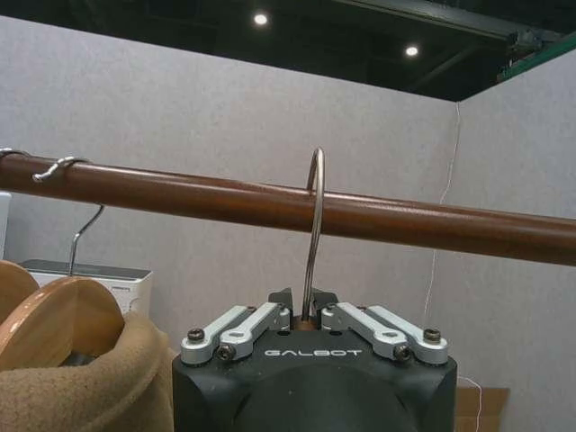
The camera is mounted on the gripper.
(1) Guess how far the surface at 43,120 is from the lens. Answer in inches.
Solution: Approx. 44.5 in
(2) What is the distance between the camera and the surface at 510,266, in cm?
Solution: Approx. 105.6 cm
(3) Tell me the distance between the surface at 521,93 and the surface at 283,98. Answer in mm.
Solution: Approx. 766 mm
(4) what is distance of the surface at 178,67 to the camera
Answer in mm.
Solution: Approx. 1184 mm
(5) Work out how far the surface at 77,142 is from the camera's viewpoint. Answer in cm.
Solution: Approx. 113.8 cm
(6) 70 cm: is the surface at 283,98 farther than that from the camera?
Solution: Yes
